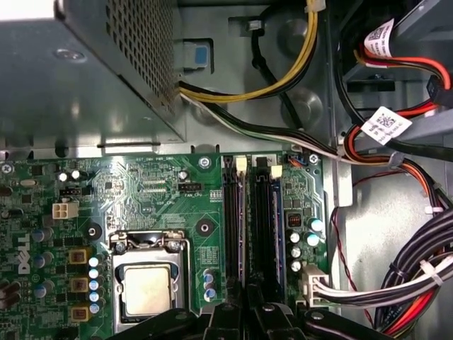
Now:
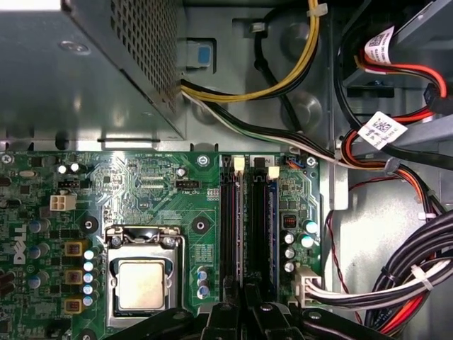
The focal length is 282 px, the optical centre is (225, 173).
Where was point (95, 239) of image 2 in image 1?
[99, 245]
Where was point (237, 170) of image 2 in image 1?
[239, 170]
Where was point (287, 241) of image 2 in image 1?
[293, 240]
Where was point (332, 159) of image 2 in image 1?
[335, 156]
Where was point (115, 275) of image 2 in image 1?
[121, 282]
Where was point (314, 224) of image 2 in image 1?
[319, 221]
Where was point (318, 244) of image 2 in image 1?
[323, 241]
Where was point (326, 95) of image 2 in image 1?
[326, 92]
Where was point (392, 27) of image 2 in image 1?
[392, 20]
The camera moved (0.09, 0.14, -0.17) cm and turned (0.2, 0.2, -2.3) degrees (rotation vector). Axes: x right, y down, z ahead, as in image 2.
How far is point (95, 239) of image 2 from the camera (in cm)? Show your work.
In image 1: (99, 245)
Lens distortion: small
Without the rotation = (99, 245) rotated by (-0.2, -0.2, 2.3) degrees = (95, 241)
Parallax in y = 241 − 239 = 2 px, too small to triangulate
Depth ≈ 18.7 cm
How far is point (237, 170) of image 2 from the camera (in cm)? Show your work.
In image 1: (239, 170)
Lens distortion: small
Without the rotation = (239, 170) rotated by (-0.2, -0.2, 2.3) degrees = (238, 172)
Parallax in y = 172 − 170 = 2 px, too small to triangulate
Depth ≈ 17.1 cm
